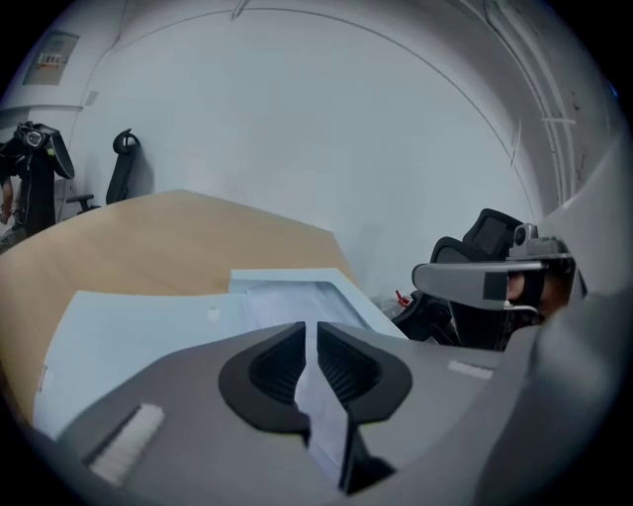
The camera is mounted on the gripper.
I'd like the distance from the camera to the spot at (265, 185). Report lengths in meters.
0.797
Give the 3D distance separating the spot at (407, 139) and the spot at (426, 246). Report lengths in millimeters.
769
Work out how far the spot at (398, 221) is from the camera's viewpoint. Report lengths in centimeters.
92.1
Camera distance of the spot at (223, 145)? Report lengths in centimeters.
67.3
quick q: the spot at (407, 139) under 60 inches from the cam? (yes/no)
Yes
